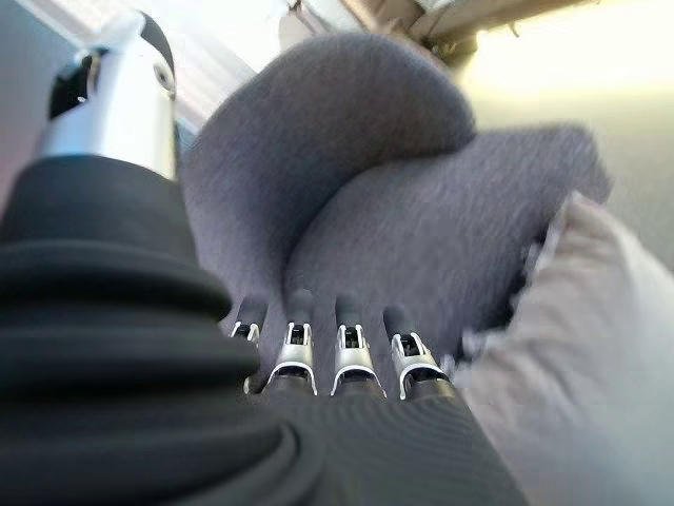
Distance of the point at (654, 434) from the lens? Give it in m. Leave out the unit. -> 0.355
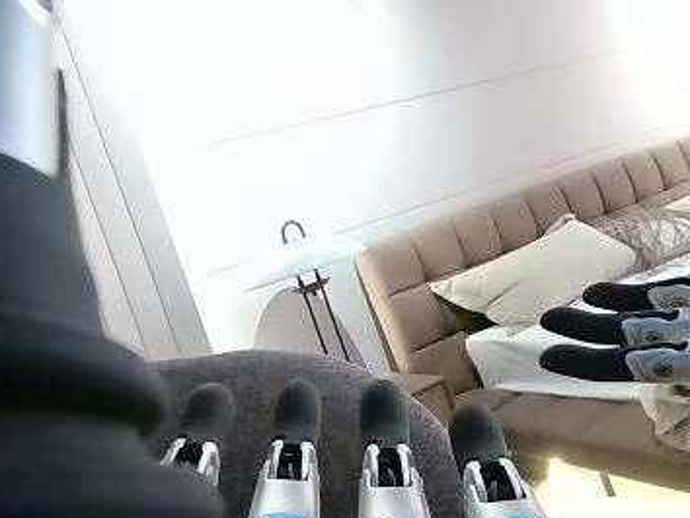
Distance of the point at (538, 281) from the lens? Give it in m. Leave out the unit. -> 2.083
